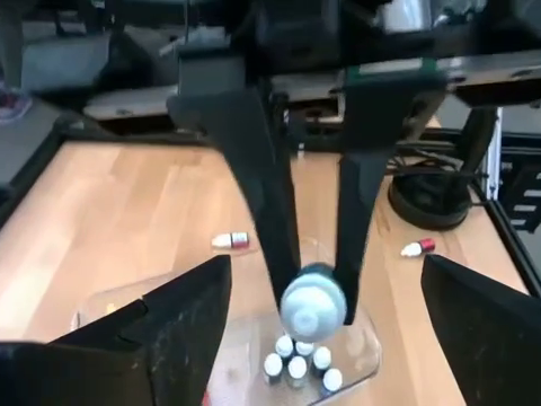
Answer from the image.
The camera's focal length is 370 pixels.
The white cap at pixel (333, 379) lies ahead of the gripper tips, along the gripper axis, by 17.6 cm.
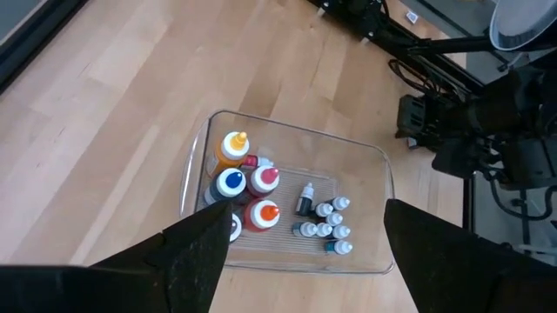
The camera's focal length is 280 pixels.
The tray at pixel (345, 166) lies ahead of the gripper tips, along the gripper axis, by 34.2 cm.
